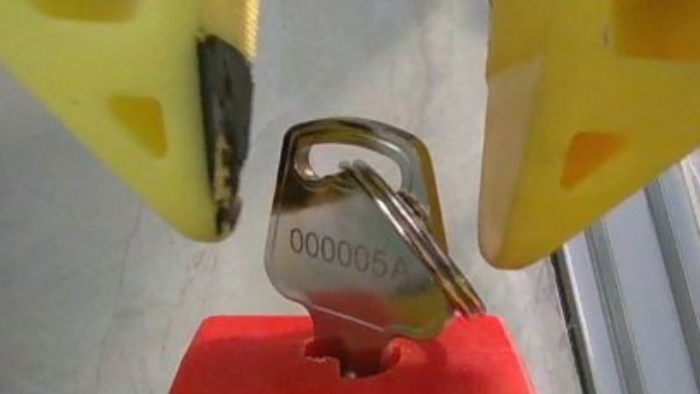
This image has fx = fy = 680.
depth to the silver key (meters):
0.071
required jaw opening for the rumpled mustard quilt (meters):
Not in the image.
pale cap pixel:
Can't see any pale cap.
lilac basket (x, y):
Can't see any lilac basket.
